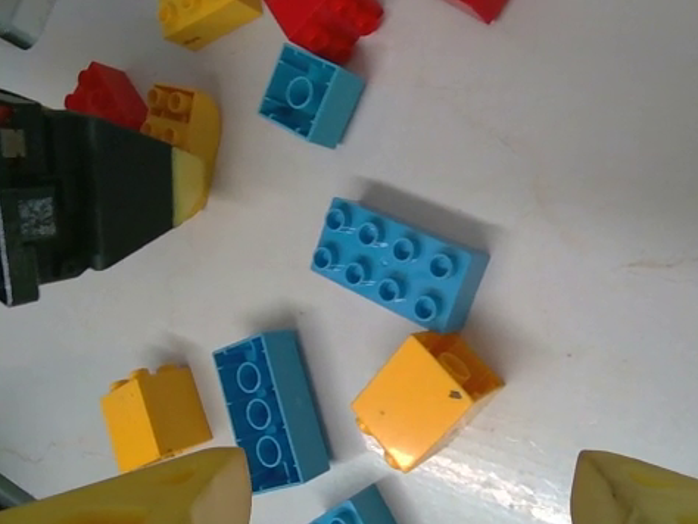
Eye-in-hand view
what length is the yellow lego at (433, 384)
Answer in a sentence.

I'd put the yellow lego at (433, 384) at 4.7 cm.

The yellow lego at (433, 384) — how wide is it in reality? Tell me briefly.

Roughly 3.2 cm.

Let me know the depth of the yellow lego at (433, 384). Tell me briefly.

Roughly 19.4 cm from the viewpoint.

